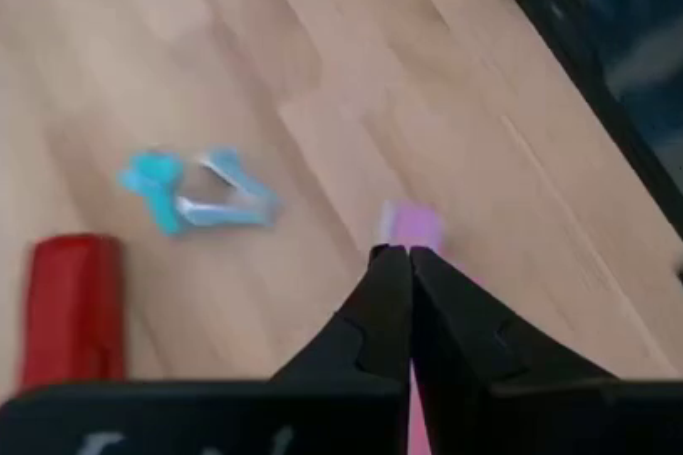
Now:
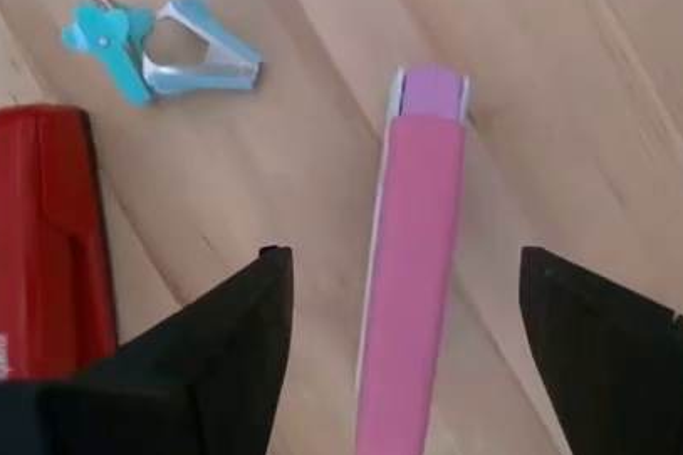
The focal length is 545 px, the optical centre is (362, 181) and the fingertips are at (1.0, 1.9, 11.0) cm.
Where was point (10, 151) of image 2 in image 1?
[64, 273]
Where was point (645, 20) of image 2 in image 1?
[570, 178]
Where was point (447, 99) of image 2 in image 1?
[429, 235]
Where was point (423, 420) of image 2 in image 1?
out of view
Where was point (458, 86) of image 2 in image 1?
[436, 223]
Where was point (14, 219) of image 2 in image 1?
[62, 329]
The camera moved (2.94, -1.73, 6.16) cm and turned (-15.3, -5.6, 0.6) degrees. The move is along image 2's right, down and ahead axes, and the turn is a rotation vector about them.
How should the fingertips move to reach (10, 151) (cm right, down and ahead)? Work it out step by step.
Match in image 1: (64, 273)
Lens distortion: small
Corrected for the turn = (64, 273) rotated by (15.3, 5.6, -0.6) degrees = (133, 128)
Disparity in x = 133 - 10 = 123 px
Pixels from centre = 133 - 362 = -229 px
Depth = (focal length × move right - pixels from centre × move ahead) / disparity = (545 × 2.94 - (-229) × 6.16) / 123 = (1602.3 - (-1410.64)) / 123 = 3012.94 / 123 = 24.5 cm
Right of the camera ≈ -16.0 cm
Down from the camera ≈ -1.3 cm
From the fingertips = (right, down, depth) - fingertips = (-16.0, -1.3, 24.5) - (1.0, 1.9, 11.0) = (-17.0, -3.2, 13.5) cm
Between the fingers? no
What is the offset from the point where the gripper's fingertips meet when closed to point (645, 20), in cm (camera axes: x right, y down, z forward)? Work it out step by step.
Match in image 1: (570, 178)
Lens distortion: small
Corrected for the turn = (570, 178) rotated by (15.3, 5.6, -0.6) degrees = (643, 22)
Disparity in x = 643 - 645 = -2 px, too small to triangulate
Depth ≈ 28.4 cm
Right of the camera ≈ 14.9 cm
Down from the camera ≈ -8.4 cm
From the fingertips = (right, down, depth) - fingertips = (14.9, -8.4, 28.4) - (1.0, 1.9, 11.0) = (13.9, -10.3, 17.4) cm
Between the fingers? no
